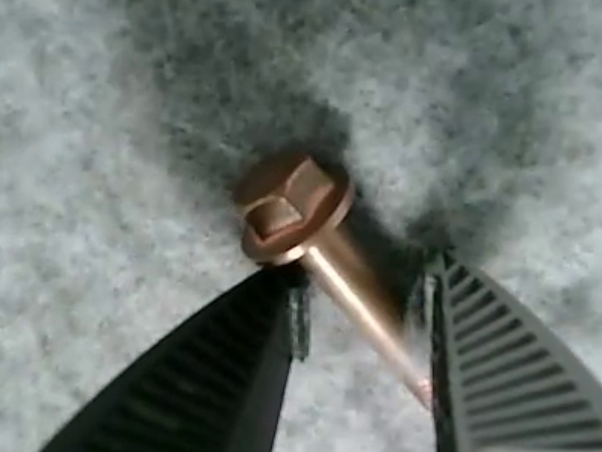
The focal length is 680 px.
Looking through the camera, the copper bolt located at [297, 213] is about 5 in away.
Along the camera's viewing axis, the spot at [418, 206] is 6 in out.
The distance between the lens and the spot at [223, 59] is 5 in.
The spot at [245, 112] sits 5 in from the camera.
